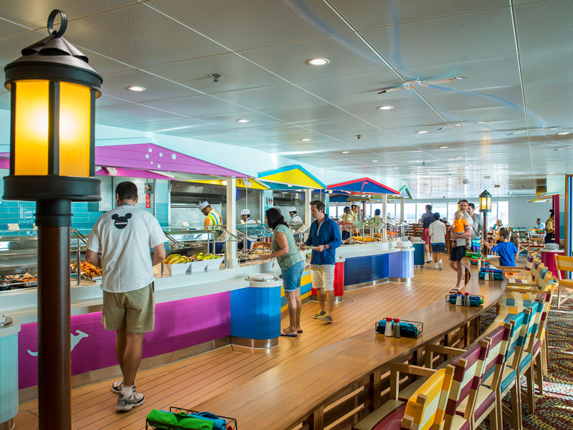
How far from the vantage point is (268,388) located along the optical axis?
89.3 inches

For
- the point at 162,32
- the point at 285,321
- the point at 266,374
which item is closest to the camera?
the point at 266,374

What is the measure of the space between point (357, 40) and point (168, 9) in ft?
4.42

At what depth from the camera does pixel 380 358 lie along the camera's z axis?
275 cm

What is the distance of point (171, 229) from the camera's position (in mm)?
4938

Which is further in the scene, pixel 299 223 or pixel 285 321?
pixel 299 223

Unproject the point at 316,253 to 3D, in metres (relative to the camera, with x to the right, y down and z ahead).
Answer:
(0.41, 0.53, 6.31)

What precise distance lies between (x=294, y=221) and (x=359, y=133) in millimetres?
2658

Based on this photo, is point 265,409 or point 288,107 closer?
point 265,409

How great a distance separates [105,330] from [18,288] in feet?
2.68

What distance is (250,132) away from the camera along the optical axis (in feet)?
23.3

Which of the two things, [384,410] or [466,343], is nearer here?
[384,410]

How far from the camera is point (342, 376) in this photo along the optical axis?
8.03ft

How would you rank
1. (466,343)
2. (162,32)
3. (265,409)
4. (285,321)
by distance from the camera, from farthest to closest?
(285,321), (466,343), (162,32), (265,409)

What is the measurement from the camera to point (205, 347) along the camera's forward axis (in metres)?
5.13

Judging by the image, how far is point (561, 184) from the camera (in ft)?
50.5

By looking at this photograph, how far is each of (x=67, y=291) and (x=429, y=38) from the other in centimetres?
294

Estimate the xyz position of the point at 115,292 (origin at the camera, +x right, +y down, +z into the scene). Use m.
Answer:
(-1.38, 0.63, 3.69)

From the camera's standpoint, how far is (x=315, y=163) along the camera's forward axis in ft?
37.7

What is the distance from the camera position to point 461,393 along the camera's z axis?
2211mm

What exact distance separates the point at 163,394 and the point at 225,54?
2.92m

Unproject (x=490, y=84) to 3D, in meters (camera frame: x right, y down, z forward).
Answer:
(2.04, -1.29, 4.49)

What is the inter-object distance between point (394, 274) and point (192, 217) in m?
4.66
